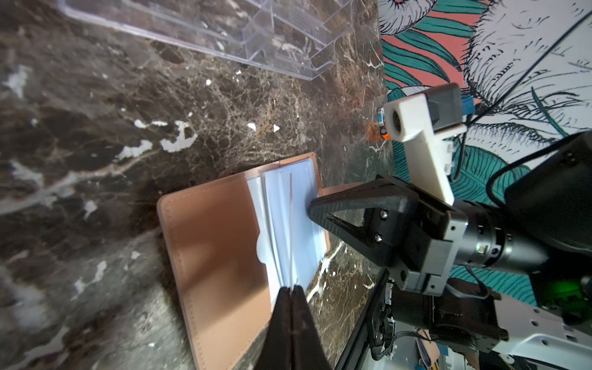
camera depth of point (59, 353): 0.077 m
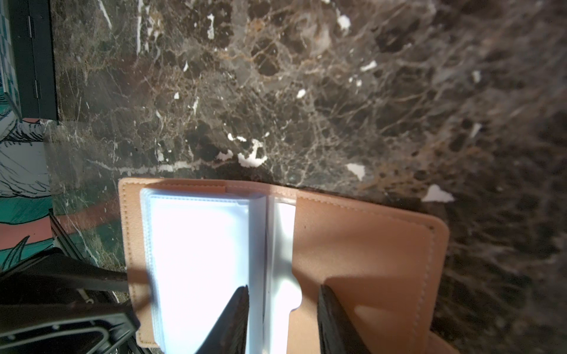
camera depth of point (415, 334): 0.076 m
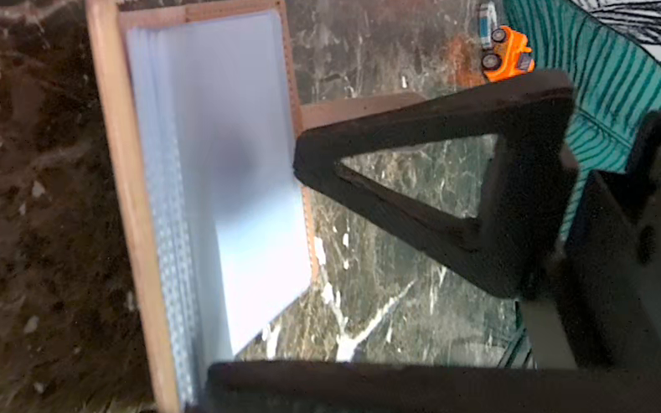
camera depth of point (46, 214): 0.118 m
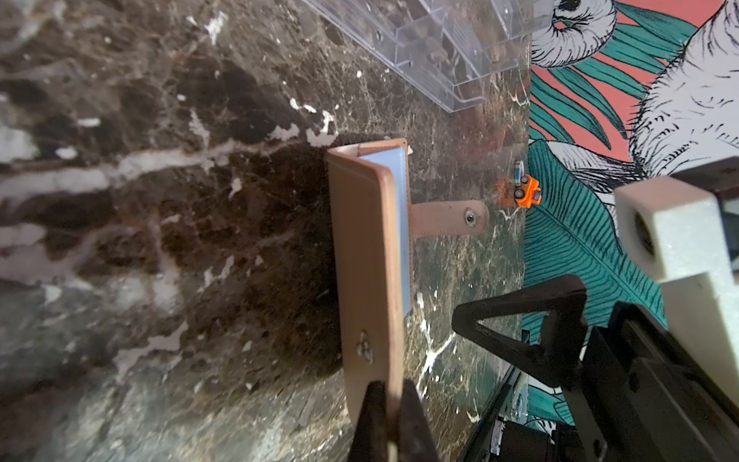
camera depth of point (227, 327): 0.121 m
